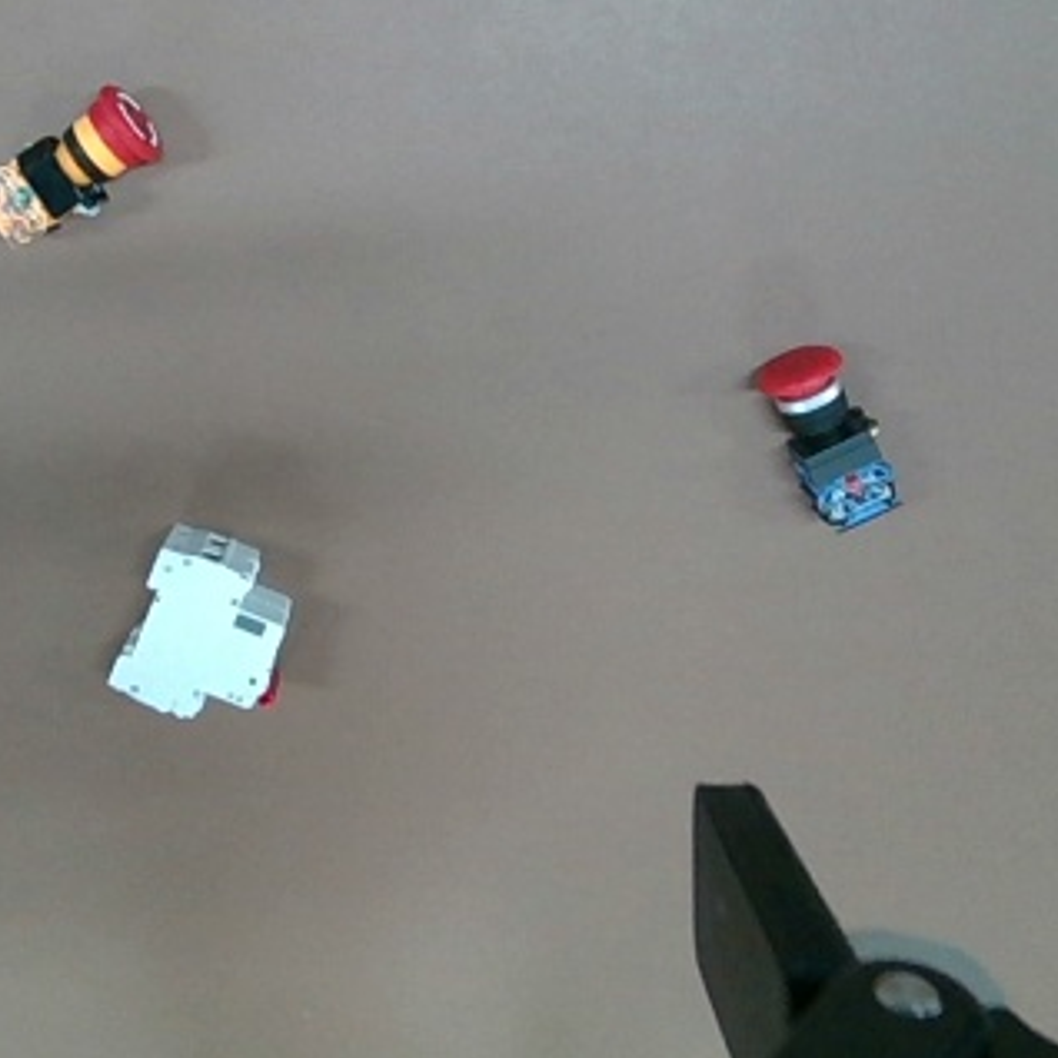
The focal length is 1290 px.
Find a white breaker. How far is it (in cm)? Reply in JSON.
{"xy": [211, 637], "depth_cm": 58.1}
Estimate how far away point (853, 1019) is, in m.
0.102
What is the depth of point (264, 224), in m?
0.582
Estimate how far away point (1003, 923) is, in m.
0.638
